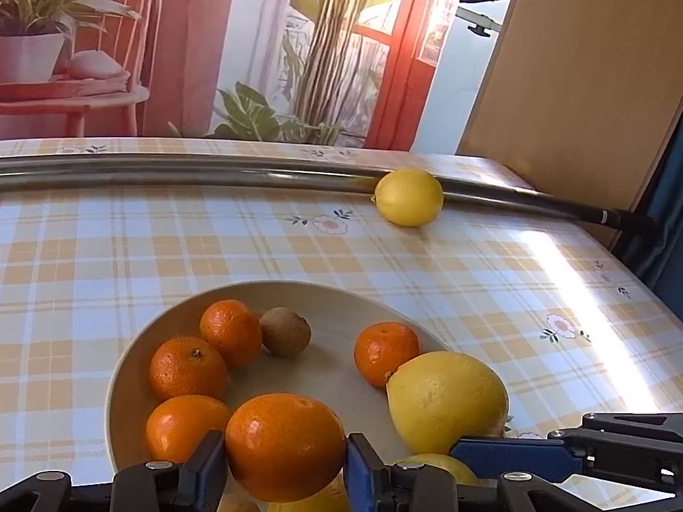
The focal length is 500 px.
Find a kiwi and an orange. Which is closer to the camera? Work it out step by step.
Kiwi: at (285, 333), depth ~ 27.0 cm
Orange: at (285, 444), depth ~ 13.5 cm
Comparison: 13.5 < 27.0
Answer: orange
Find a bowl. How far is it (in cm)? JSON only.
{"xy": [322, 372], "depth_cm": 28.0}
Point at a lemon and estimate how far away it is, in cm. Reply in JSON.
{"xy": [407, 195], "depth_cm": 41.4}
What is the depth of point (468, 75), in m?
1.18
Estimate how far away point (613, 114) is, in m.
0.58
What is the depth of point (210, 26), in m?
0.68
